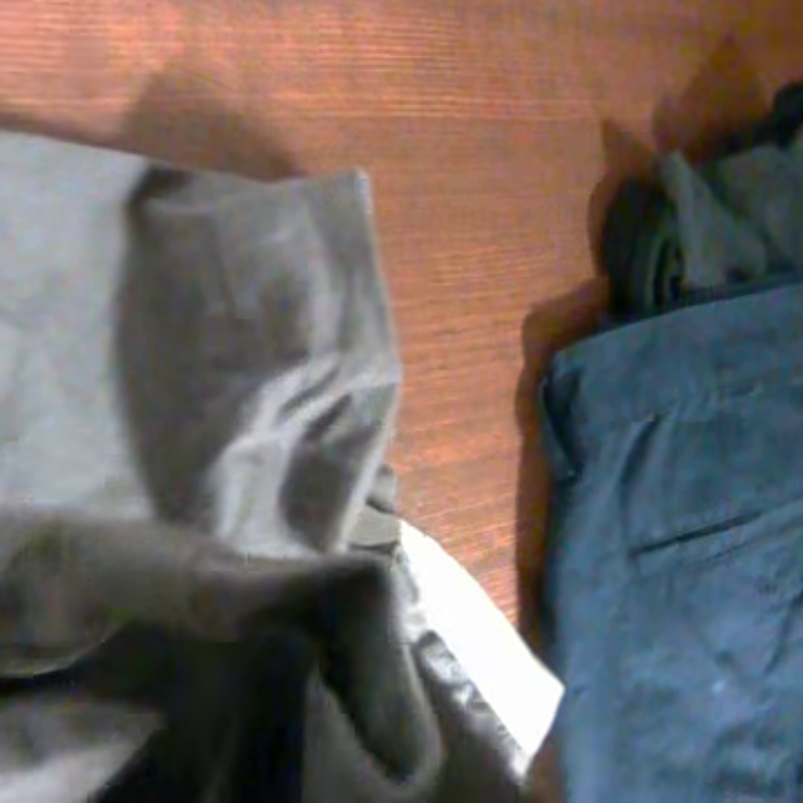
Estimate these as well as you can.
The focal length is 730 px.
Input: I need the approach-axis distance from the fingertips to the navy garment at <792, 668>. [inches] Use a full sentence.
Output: The approach-axis offset between the TCP and the navy garment at <792, 668> is 7.2 inches.
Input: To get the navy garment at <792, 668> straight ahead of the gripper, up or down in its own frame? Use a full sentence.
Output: In the end effector's frame, the vertical direction toward the navy garment at <792, 668> is down.
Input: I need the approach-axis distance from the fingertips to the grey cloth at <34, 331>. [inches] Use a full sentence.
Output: The approach-axis offset between the TCP and the grey cloth at <34, 331> is 5.5 inches.
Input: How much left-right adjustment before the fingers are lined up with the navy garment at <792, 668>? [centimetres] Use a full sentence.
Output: Seen from the wrist camera, the navy garment at <792, 668> is offset from the fingertips by 22.5 centimetres to the right.
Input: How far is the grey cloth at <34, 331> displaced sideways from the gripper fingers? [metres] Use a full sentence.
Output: The sideways correction needed to align the end effector with the grey cloth at <34, 331> is 0.087 metres to the left.
